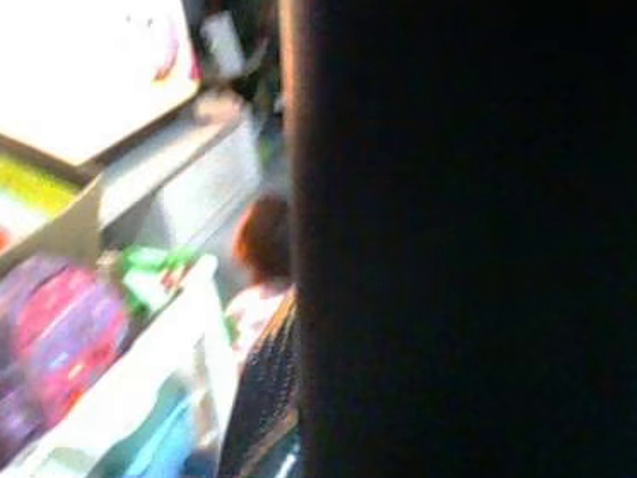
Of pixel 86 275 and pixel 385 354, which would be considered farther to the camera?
pixel 86 275

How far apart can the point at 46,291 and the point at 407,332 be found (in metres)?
0.927

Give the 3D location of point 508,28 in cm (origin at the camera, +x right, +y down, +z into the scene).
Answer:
(1.6, -1.8, 5.8)

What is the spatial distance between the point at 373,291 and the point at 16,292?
0.925 m

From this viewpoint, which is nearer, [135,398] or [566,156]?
[566,156]

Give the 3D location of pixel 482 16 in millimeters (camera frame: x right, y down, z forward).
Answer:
(14, -19, 58)

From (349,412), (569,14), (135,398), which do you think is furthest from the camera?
(135,398)

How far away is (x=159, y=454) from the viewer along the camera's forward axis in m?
1.199

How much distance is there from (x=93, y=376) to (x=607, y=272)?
93.5 cm

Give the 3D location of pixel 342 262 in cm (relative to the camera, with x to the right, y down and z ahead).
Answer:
(0.2, 0.2, 6.9)

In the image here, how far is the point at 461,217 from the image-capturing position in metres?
0.065

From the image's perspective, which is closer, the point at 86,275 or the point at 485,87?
the point at 485,87

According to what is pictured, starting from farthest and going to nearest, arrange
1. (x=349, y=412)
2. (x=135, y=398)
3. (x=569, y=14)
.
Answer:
(x=135, y=398) → (x=349, y=412) → (x=569, y=14)

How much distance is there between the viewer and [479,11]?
58mm

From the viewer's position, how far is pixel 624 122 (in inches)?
2.33

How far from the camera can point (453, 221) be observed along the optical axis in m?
0.065

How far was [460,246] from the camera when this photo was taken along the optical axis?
6.6cm

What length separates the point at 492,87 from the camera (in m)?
0.060

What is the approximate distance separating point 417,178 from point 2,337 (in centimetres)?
89.7

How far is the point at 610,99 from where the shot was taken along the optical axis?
0.193ft

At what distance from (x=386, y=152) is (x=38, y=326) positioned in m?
0.902

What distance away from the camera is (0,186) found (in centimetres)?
112.2
